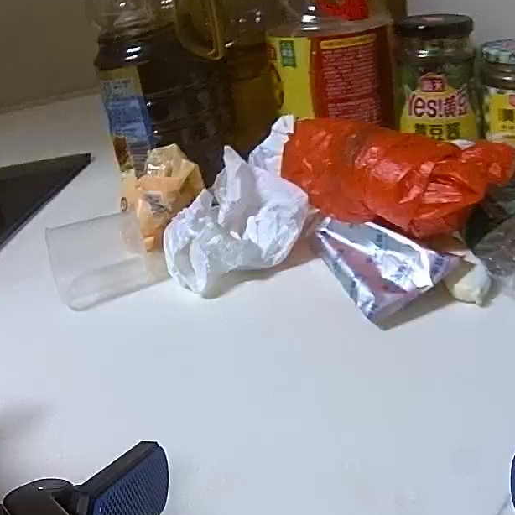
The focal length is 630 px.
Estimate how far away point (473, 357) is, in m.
0.305
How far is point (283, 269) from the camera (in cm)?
40.1
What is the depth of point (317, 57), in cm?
47.3
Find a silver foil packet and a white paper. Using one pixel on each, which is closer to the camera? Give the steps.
Silver foil packet: at (381, 267), depth ≈ 36.3 cm
White paper: at (250, 218), depth ≈ 40.0 cm
Compare the depths: 36.3 < 40.0
Closer: silver foil packet
